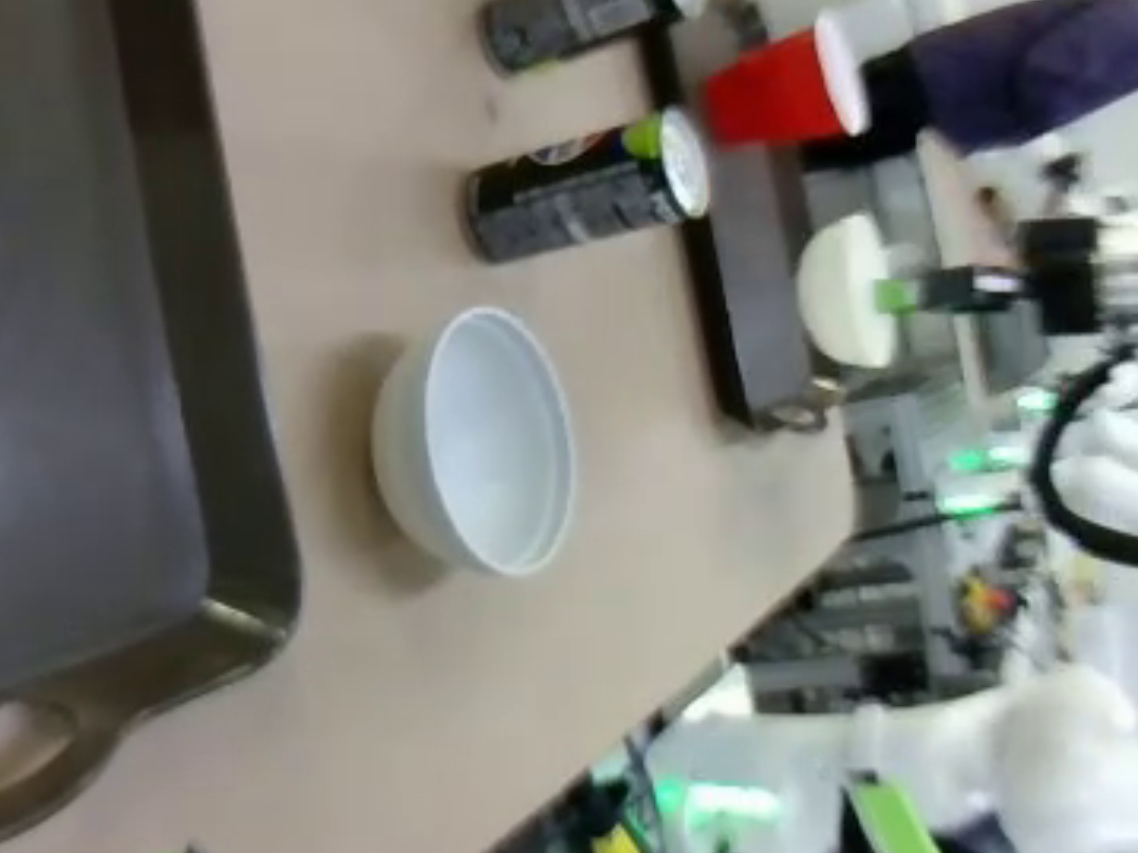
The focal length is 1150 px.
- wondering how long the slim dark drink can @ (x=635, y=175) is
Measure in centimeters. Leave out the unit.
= 12.1
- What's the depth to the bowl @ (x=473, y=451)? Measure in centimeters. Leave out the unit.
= 51.7
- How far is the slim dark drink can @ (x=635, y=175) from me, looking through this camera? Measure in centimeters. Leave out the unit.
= 51.4
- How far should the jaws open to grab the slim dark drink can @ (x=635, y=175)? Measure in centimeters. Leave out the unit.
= 4.9
